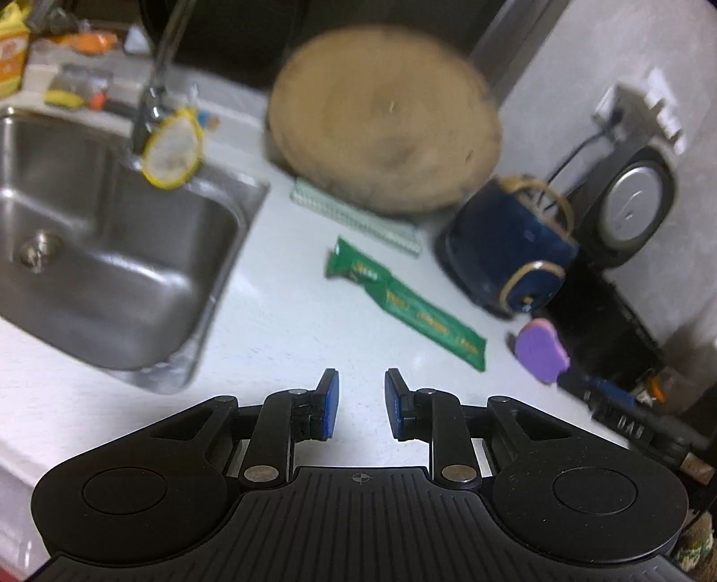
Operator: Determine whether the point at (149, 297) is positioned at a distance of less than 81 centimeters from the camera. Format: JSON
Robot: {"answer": true}
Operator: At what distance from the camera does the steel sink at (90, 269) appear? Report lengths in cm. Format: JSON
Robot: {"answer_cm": 44}
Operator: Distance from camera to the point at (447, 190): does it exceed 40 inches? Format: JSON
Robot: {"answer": false}
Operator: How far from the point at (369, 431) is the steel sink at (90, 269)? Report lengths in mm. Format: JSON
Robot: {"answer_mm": 534}
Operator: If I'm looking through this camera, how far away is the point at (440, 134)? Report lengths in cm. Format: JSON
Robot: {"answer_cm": 51}
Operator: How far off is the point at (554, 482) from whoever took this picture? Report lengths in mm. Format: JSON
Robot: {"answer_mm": 50}
